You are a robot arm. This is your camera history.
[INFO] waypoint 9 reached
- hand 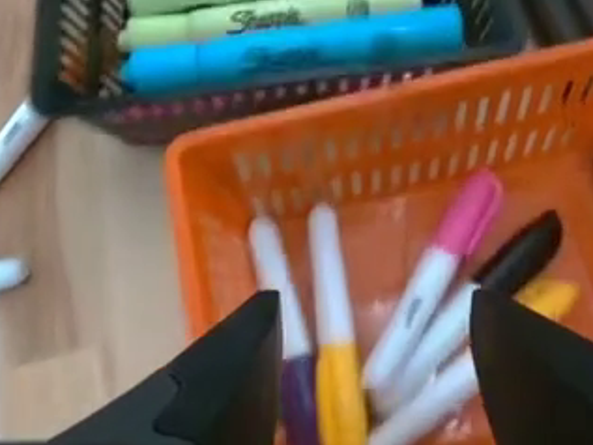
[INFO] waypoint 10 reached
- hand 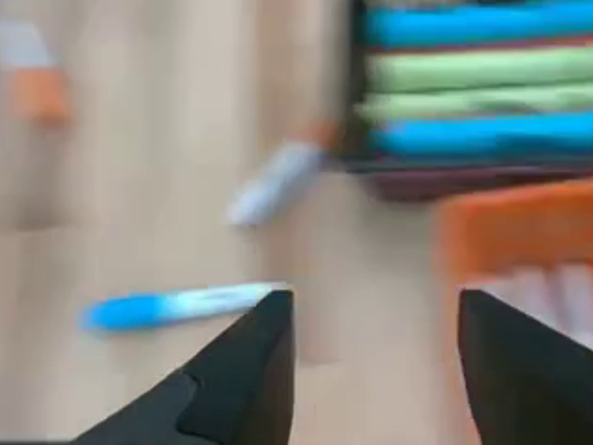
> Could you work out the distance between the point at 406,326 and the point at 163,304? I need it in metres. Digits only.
0.105
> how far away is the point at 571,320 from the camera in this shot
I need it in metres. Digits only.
0.235
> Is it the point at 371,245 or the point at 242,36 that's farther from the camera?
point at 242,36
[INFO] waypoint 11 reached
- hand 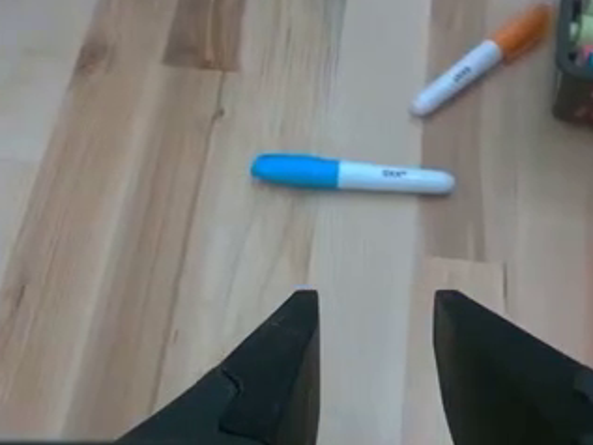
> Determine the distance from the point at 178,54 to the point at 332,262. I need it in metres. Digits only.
0.132
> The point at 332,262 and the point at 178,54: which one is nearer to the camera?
point at 332,262
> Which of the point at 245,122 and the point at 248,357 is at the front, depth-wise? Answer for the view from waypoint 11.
point at 248,357
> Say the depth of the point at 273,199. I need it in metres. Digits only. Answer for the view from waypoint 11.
0.272
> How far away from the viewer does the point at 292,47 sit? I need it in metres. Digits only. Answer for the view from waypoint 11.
0.301
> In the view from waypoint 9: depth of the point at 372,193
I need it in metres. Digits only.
0.217
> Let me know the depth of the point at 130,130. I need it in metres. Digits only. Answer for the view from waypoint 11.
0.289
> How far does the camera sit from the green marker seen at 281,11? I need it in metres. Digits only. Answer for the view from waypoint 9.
0.232
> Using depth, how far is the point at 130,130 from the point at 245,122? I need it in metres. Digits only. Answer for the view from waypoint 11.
0.055
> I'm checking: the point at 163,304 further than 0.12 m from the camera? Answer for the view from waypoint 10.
yes
